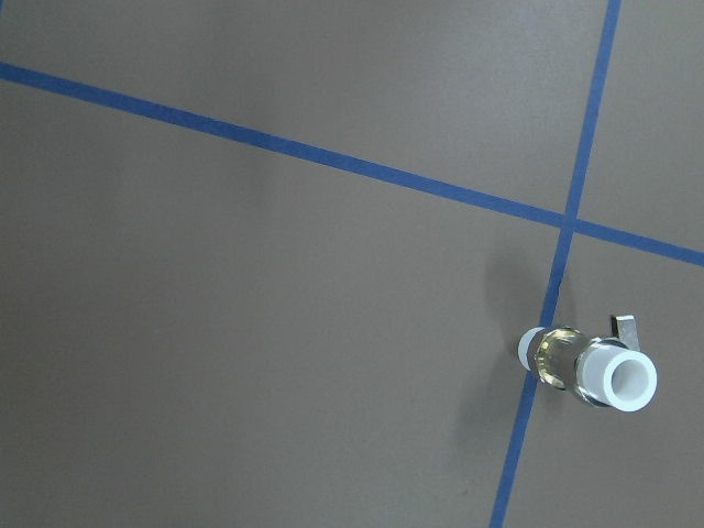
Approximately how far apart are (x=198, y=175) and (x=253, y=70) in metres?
0.077

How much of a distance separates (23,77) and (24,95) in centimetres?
1.1

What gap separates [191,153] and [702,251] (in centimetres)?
37.8

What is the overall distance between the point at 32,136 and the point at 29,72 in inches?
1.58

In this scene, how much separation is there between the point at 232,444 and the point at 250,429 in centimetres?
1.5

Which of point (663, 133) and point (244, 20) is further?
point (663, 133)

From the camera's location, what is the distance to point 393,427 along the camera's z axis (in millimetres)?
354

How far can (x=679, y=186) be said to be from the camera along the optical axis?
381 millimetres

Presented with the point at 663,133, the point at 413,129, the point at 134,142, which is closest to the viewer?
the point at 134,142

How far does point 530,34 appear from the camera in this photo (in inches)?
14.19

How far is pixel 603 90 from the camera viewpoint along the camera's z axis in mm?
370

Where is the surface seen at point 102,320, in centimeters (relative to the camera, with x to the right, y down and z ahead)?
(-15.9, 3.5, 32.6)

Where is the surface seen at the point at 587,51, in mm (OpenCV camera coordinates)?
(170, -155, 367)

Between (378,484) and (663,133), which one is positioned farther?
(663,133)

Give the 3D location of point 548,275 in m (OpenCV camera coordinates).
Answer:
(0.141, 0.007, 0.368)

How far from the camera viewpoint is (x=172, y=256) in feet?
1.084

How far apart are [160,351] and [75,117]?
157 millimetres

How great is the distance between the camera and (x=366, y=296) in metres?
0.349

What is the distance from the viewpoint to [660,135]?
0.377 m

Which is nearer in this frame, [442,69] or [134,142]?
[134,142]

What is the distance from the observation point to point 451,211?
0.356m

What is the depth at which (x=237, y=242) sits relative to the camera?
1.102 feet

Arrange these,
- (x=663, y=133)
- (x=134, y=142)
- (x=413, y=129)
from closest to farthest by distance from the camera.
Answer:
(x=134, y=142) → (x=413, y=129) → (x=663, y=133)
